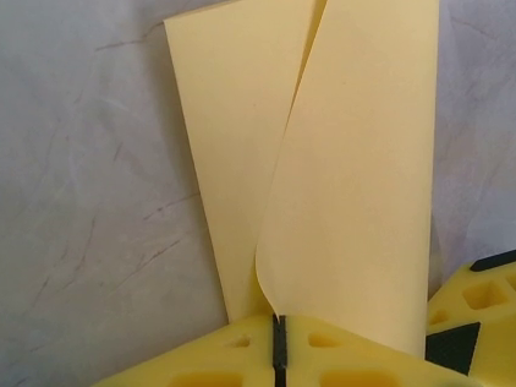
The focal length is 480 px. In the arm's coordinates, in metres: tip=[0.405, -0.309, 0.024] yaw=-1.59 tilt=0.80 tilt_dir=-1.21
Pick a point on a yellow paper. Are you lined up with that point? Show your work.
Yellow paper: pixel (344, 241)
Going straight down, the gripper lands at: (268, 334)
Error right in the image ≈ 0.015 m
Error up in the image ≈ 0.017 m
Image right, in the arm's axes = (cos(yaw), sin(yaw)) = (cos(-1.59), sin(-1.59)) = (-0.019, -1.000)
Image up, in the arm's axes = (-sin(yaw), cos(yaw)) = (1.000, -0.019)
Move = error right × image right + error up × image up = 0.015 × (-0.019, -1.000) + 0.017 × (1.000, -0.019) = (0.017, -0.015) m
New position = tip + move = (0.405, -0.309) + (0.017, -0.015) = (0.422, -0.324) m
Length of the move = √(0.017² + (-0.015)²) = 0.023 m
Lined up (within 0.02 m)? 0.023 ≥ 0.02, so no
